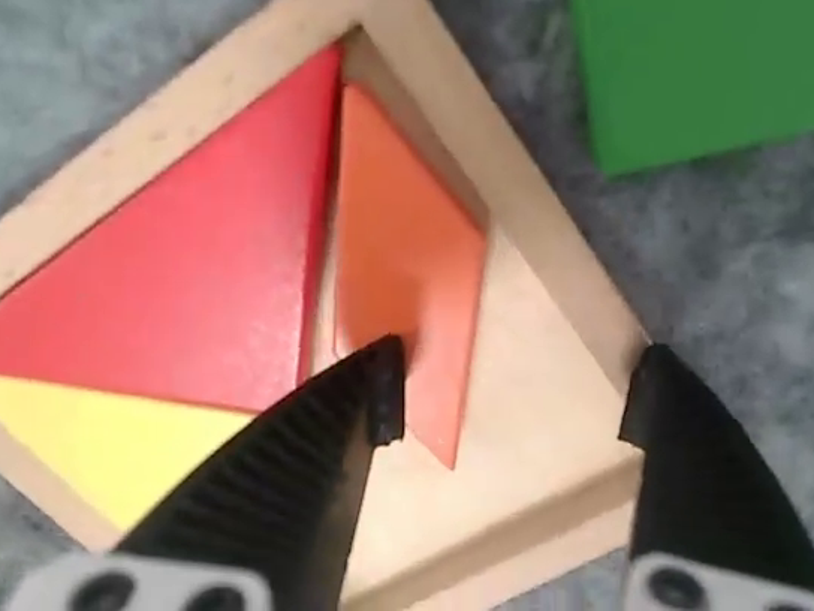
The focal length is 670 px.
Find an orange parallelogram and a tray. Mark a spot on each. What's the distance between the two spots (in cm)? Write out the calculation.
Orange parallelogram: pixel (409, 253), depth ~ 11.8 cm
Tray: pixel (467, 74), depth ~ 10.4 cm
Gap across the image ~ 2.9 cm
Depth gap = 11.8 - 10.4 = 1.4 cm
Total distance = sqrt(gap across the image**2 + depth gap**2) = sqrt(2.9**2 + 1.4**2) = 3.2 cm
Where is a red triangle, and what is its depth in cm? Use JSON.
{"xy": [186, 280], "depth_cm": 12.1}
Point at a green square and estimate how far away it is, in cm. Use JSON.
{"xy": [702, 27], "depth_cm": 9.8}
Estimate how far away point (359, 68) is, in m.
0.11
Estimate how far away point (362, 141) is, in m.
0.11
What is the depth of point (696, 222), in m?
0.12
